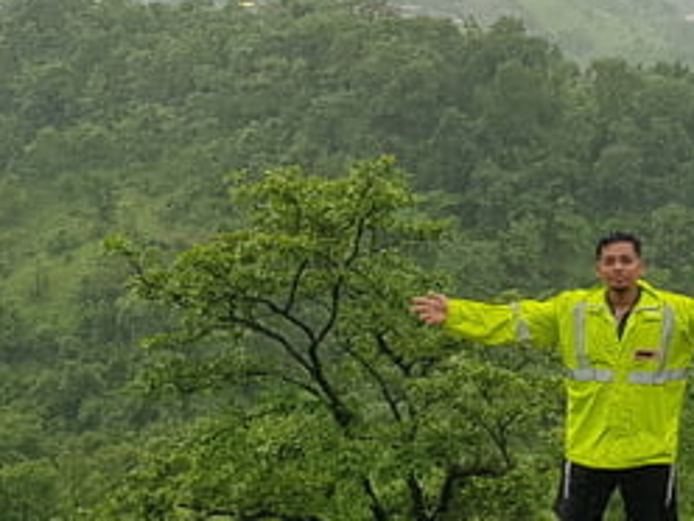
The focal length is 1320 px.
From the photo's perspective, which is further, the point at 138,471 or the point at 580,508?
the point at 138,471

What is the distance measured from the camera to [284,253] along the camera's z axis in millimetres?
20784

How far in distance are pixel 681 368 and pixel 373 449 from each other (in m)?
9.86

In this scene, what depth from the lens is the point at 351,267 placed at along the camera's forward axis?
69.2ft

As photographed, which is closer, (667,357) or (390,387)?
(667,357)

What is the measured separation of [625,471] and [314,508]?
37.2 ft

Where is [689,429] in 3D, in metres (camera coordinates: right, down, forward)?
(9.58, 4.70, 39.62)

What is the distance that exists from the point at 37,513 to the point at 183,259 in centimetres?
3313

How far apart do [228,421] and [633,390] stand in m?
11.8

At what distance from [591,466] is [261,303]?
11562 millimetres

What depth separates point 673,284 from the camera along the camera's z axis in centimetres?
8217

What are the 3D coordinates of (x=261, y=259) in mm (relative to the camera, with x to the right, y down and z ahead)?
(-1373, -33, 20753)

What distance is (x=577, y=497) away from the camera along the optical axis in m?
11.1

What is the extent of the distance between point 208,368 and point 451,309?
1123 cm

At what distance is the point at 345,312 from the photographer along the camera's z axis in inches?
852

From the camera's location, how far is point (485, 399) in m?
20.6

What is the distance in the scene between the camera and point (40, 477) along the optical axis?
2057 inches

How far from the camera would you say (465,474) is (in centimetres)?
2108

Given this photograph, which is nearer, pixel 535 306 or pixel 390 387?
pixel 535 306

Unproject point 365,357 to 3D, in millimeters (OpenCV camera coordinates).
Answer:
(242, 1565, 22255)

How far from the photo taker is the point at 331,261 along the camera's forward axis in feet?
69.1
